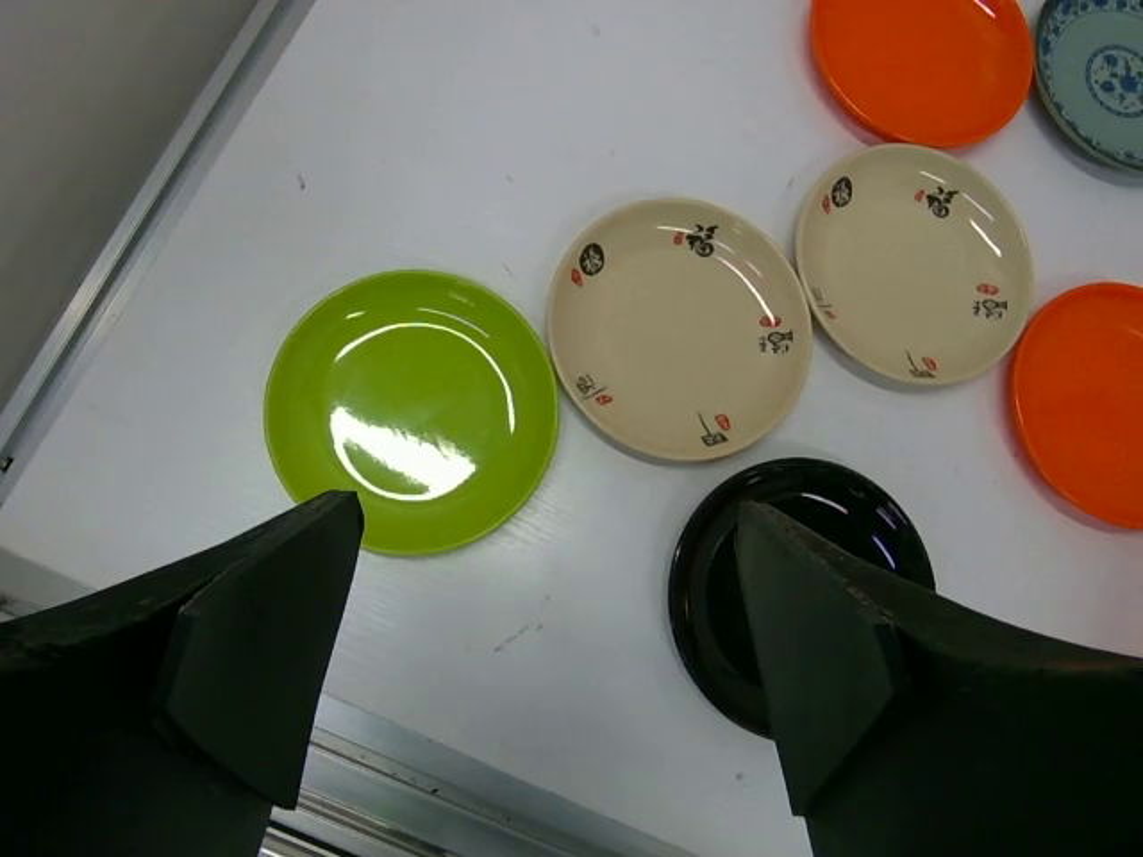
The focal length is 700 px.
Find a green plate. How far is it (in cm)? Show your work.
Position in the image: (413, 407)
Endpoints: (293, 326), (532, 491)
Apparent size = √((532 - 293)² + (491 - 326)²) = 290 px
True size ≈ 15.1 cm
Depth = focal length · true size / apparent size = 700 · 15.1 / 290 = 36.4 cm
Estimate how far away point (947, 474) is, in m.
0.41
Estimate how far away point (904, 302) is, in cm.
42.2
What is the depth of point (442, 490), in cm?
36.8
